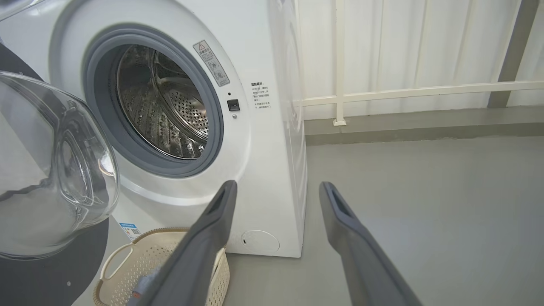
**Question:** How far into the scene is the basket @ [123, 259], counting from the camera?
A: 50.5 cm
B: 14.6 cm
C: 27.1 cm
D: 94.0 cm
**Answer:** A

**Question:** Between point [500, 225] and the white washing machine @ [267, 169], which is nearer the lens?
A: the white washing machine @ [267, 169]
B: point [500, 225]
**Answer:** A

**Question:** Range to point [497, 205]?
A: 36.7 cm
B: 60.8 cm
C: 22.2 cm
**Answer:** B

